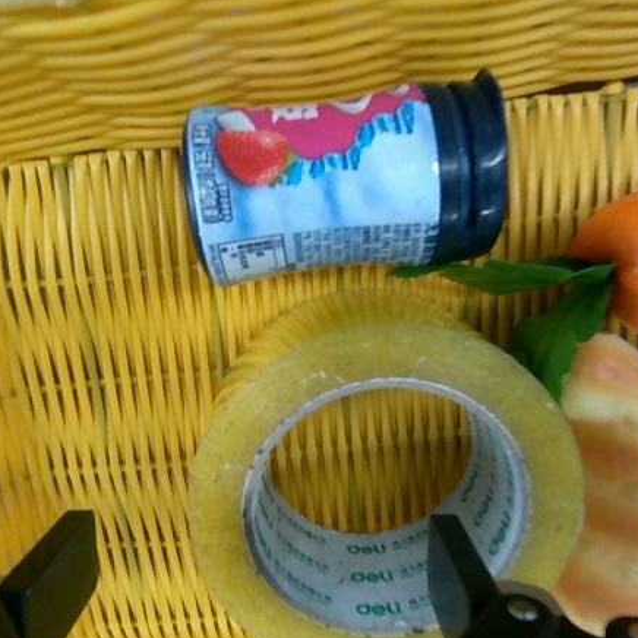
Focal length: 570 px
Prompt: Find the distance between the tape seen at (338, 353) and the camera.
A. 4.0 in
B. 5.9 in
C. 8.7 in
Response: B. 5.9 in

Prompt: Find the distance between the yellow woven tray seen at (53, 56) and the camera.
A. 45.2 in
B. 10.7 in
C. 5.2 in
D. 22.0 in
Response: C. 5.2 in

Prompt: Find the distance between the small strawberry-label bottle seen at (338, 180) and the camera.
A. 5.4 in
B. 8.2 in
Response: A. 5.4 in

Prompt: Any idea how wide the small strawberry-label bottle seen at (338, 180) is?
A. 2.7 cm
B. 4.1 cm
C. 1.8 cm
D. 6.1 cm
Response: B. 4.1 cm

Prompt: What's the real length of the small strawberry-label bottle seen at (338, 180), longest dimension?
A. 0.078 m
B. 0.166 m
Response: A. 0.078 m

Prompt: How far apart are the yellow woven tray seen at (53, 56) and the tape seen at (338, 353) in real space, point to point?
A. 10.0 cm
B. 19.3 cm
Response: A. 10.0 cm

